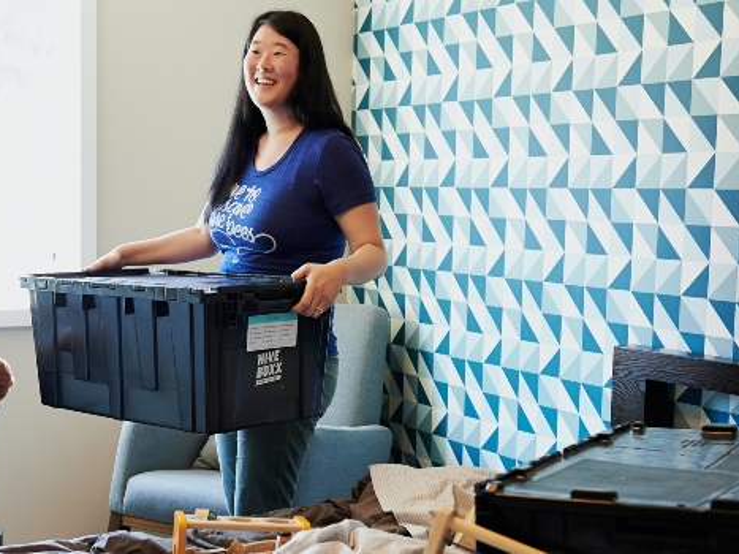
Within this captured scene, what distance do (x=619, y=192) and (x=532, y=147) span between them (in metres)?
0.38

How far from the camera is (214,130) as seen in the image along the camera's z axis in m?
4.24

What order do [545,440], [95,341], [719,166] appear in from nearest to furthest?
[95,341]
[719,166]
[545,440]

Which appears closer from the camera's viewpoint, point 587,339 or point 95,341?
point 95,341

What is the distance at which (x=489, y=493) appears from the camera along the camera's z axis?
143 cm

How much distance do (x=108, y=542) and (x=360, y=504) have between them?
610mm

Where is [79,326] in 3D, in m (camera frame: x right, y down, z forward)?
(-0.58, 0.10, 2.40)

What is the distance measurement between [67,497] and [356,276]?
2.09 metres

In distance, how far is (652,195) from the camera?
3223 millimetres

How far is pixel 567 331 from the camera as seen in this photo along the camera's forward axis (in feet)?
11.5

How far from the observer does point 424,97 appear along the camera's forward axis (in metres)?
4.05

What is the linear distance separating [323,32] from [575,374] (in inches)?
63.8

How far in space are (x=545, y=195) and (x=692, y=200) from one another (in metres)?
0.55

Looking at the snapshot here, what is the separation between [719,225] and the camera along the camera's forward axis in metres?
3.05

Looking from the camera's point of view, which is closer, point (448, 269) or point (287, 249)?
point (287, 249)

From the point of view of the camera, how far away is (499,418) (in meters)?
3.77

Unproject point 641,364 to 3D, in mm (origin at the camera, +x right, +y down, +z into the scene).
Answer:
(702, 227, 3171)

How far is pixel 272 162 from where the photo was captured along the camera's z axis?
2575mm

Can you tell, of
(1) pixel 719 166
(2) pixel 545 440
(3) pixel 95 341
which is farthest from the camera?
(2) pixel 545 440

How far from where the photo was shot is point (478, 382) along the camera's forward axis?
12.6 feet

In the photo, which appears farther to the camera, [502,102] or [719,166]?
[502,102]

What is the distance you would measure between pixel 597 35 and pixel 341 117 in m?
1.11

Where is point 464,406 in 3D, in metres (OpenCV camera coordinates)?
(0.30, 0.41, 3.91)
